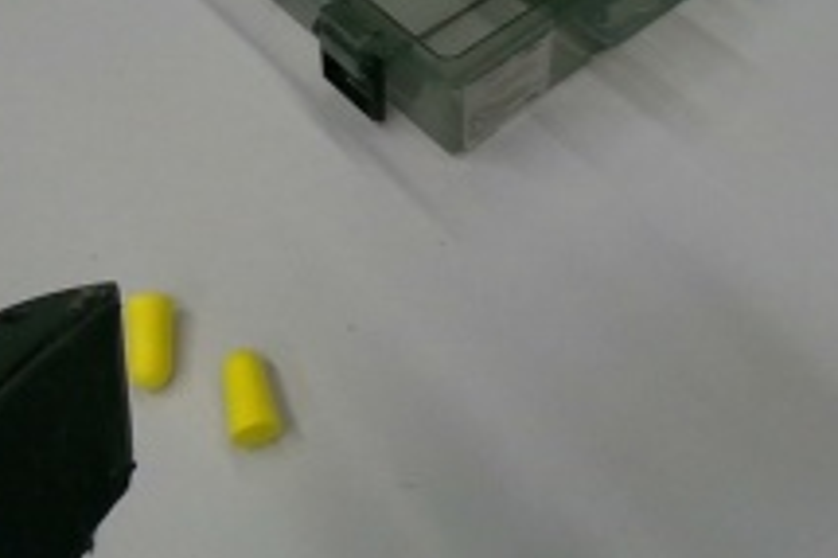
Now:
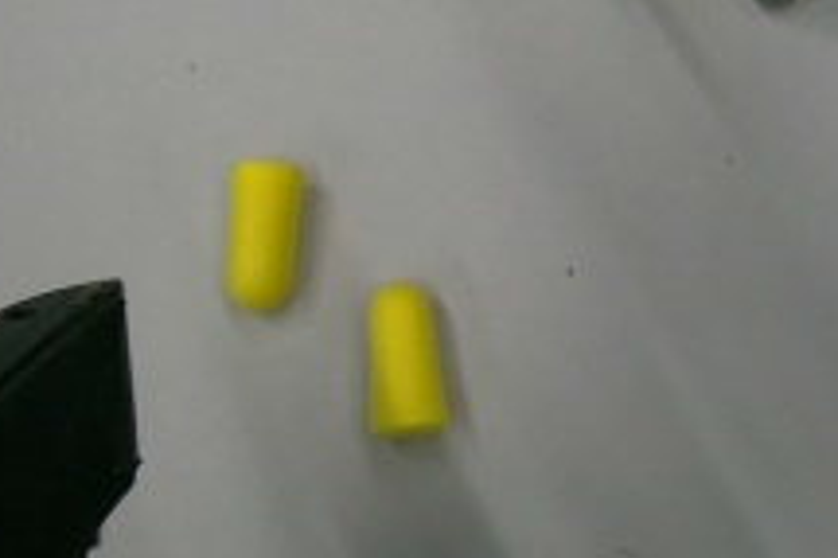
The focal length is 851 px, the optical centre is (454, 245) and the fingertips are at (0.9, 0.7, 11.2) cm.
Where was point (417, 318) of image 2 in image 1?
[253, 366]
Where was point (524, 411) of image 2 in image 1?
[335, 417]
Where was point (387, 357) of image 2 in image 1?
[235, 391]
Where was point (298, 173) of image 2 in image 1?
[168, 301]
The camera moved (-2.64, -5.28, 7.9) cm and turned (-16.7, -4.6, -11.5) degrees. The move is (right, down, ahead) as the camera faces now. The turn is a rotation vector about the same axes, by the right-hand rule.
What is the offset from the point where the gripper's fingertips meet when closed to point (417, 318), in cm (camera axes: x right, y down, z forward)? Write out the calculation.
Match in image 1: (253, 366)
Lens distortion: small
Without the rotation = (253, 366) rotated by (16.7, 4.6, 11.5) degrees = (328, 82)
Disparity in y = 82 - 318 = -236 px
Pixels from centre = 82 - 245 = -163 px
Depth = (focal length * move down - pixels from centre * move ahead) / disparity = (851 * (-5.28) - (-163) * 7.9) / (-236) = (-4493.28 - (-1287.7)) / (-236) = -3205.58 / (-236) = 13.6 cm
Right of the camera = (x - centre x) * depth / focal length = (417 - 454) * 13.6 / 851 = -0.6 cm
Down from the camera = (y - centre y) * depth / focal length = (318 - 245) * 13.6 / 851 = 1.2 cm
From the fingertips = (right, down, depth) - fingertips = (-0.6, 1.2, 13.6) - (0.9, 0.7, 11.2) = (-1.5, 0.5, 2.4) cm
Would the fingertips close on that exact spot? no
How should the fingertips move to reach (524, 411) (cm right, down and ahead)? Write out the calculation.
Match in image 1: (335, 417)
Lens distortion: small
Without the rotation = (335, 417) rotated by (16.7, 4.6, 11.5) degrees = (399, 148)
Disparity in y = 148 - 411 = -263 px
Pixels from centre = 148 - 245 = -97 px
Depth = (focal length * move down - pixels from centre * move ahead) / disparity = (851 * (-5.28) - (-97) * 7.9) / (-263) = (-4493.28 - (-766.3)) / (-263) = -3726.98 / (-263) = 14.2 cm
Right of the camera = (x - centre x) * depth / focal length = (524 - 454) * 14.2 / 851 = 1.2 cm
Down from the camera = (y - centre y) * depth / focal length = (411 - 245) * 14.2 / 851 = 2.8 cm
From the fingertips = (right, down, depth) - fingertips = (1.2, 2.8, 14.2) - (0.9, 0.7, 11.2) = (0.3, 2.1, 3.0) cm
Would the fingertips close on that exact spot? no
